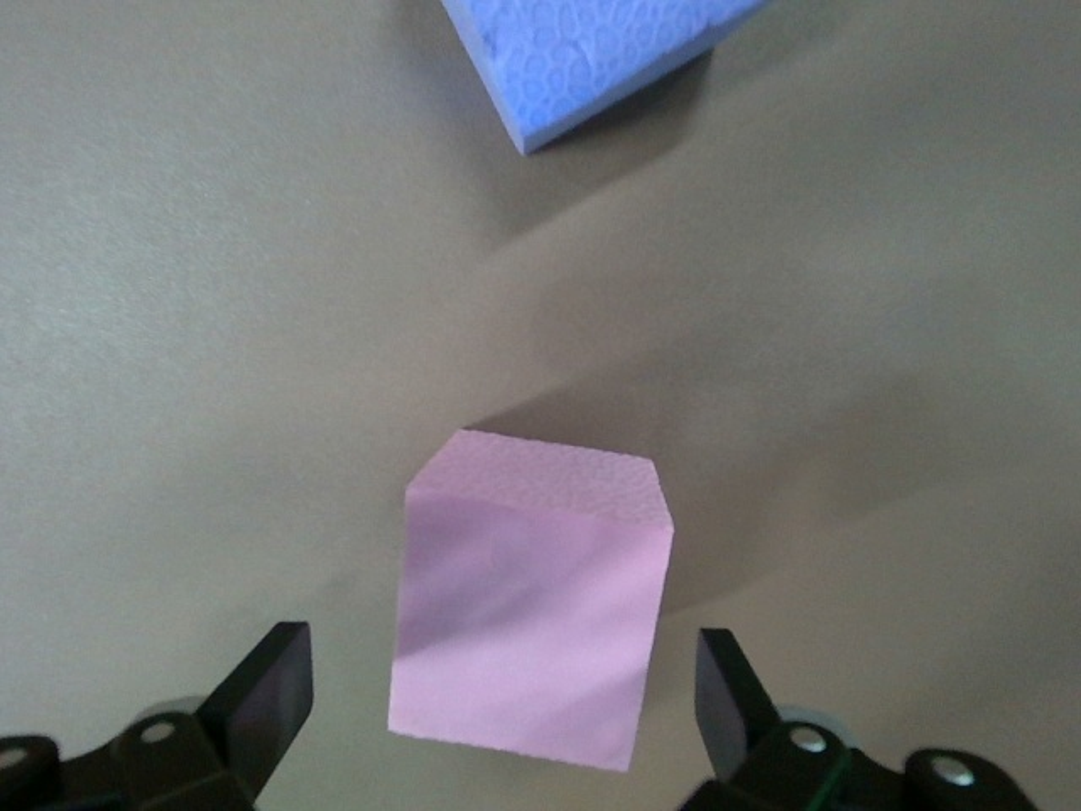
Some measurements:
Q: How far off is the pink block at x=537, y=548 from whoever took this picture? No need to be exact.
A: 14 cm.
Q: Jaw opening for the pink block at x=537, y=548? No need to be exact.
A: 6 cm.
